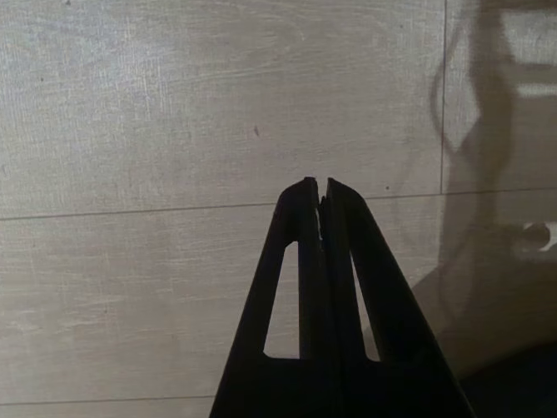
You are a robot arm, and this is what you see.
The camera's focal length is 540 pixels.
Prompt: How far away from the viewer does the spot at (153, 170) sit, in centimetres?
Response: 47.5 cm

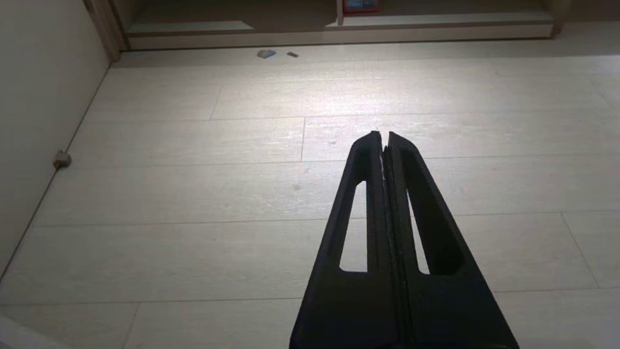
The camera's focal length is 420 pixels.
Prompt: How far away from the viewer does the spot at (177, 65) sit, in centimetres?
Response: 151.7 cm

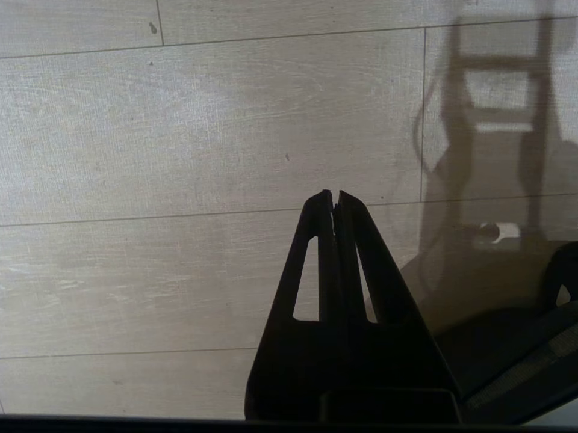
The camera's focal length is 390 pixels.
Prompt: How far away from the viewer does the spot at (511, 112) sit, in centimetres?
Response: 43.9 cm

